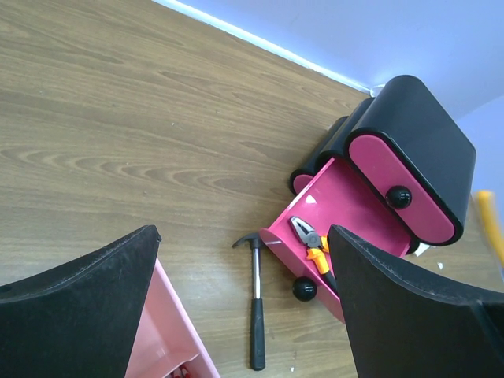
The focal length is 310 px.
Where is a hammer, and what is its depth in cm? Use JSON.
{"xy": [257, 350], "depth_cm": 36.5}
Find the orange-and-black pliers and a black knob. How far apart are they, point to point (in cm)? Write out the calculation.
Orange-and-black pliers: pixel (317, 244), depth ≈ 40.4 cm
Black knob: pixel (398, 197), depth ≈ 37.5 cm
Offset across the image ≈ 11.1 cm
Depth offset = 40.4 - 37.5 = 2.9 cm
Straight-line distance = sqrt(offset across the image^2 + depth offset^2) = sqrt(11.1^2 + 2.9^2) = 11.5 cm
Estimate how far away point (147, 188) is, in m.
0.380
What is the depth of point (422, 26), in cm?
62.2
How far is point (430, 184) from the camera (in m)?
0.367
